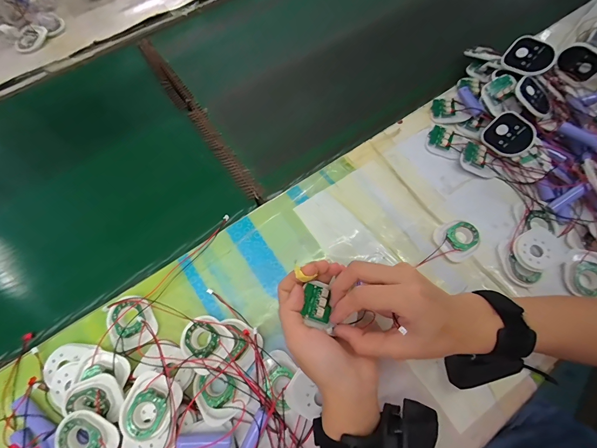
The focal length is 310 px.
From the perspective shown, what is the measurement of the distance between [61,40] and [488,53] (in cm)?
72.8

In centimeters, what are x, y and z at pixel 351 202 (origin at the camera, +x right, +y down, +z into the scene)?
(6.8, -2.8, 39.8)

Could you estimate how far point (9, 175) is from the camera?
807 millimetres

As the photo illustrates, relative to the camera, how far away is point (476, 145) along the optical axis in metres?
0.415

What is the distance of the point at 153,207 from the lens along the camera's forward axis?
72.2 centimetres

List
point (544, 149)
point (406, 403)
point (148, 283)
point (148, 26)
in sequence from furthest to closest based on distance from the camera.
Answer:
point (148, 26)
point (544, 149)
point (148, 283)
point (406, 403)

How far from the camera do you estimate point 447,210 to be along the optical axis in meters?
0.398

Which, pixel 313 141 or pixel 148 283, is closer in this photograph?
pixel 148 283

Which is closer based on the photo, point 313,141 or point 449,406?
point 449,406

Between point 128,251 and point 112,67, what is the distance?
39.9 cm

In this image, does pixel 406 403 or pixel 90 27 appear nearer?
pixel 406 403

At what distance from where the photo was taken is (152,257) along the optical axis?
71.3cm

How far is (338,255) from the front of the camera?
377mm

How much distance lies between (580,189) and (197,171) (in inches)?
27.19

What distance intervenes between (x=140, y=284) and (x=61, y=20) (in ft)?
1.852

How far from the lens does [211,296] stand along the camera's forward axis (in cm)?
35.5

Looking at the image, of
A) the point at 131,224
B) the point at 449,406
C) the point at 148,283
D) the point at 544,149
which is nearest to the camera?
the point at 449,406

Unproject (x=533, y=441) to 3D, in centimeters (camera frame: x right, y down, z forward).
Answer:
(31.0, 28.7, 40.6)

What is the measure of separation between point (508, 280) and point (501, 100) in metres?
0.236

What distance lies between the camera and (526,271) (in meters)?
0.359

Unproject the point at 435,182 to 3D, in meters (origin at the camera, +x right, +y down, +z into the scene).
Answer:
(0.183, -0.055, 0.410)

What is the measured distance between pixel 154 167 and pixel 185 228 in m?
0.157

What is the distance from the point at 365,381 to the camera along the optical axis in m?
0.256
